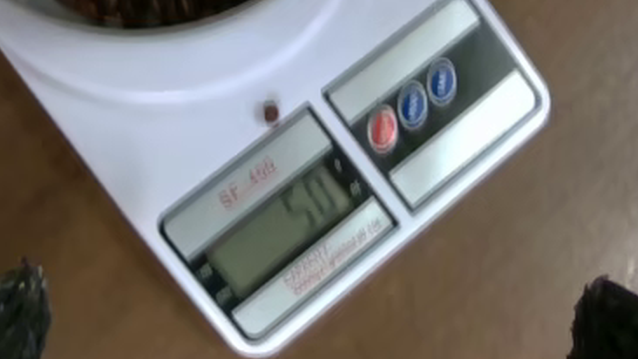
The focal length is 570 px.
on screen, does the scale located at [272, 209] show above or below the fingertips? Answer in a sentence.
The scale located at [272, 209] appears above the fingertips in the picture.

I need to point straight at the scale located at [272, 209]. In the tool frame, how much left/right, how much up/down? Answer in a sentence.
In the gripper's own frame, pointing the fingers straight at the scale located at [272, 209] calls for a shift of 1.7 cm to the left and 4.9 cm down.

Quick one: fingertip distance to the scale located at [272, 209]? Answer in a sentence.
The distance separating the scale located at [272, 209] from the fingertips is 10.7 cm.

